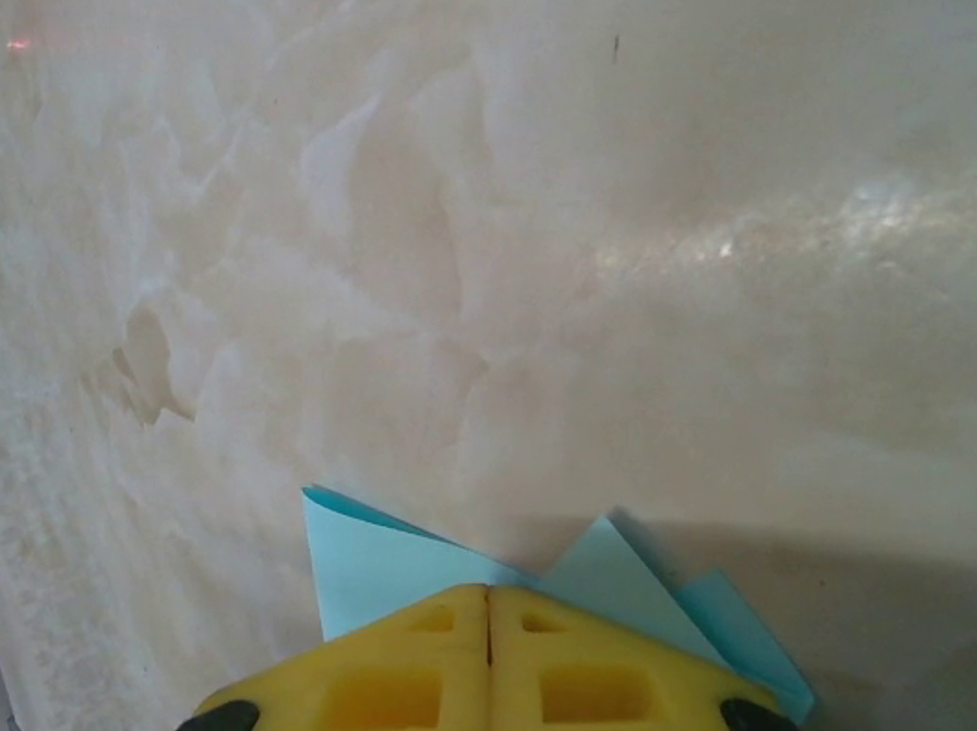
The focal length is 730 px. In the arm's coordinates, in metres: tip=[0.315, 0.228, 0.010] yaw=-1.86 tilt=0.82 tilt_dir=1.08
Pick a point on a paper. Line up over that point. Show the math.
Paper: at (377, 563)
Going straight down, the gripper lands at: (498, 616)
Gap right in the image: about -0.024 m
Gap up in the image: about -0.003 m
Image right, in the arm's axes = (cos(yaw), sin(yaw)) = (cos(-1.86), sin(-1.86)) = (-0.285, -0.958)
Image up, in the arm's axes = (-sin(yaw), cos(yaw)) = (0.958, -0.285)
Move = gap right * image right + gap up * image up = -0.024 * (-0.285, -0.958) + (-0.003) * (0.958, -0.285) = (0.004, 0.024) m
Target = tip + move = (0.315, 0.228) + (0.004, 0.024) = (0.319, 0.252) m
Distance to move = sqrt(0.004^2 + 0.024^2) = 0.024 m
Already lined up (within 0.02 m)? 0.024 >= 0.02, so no
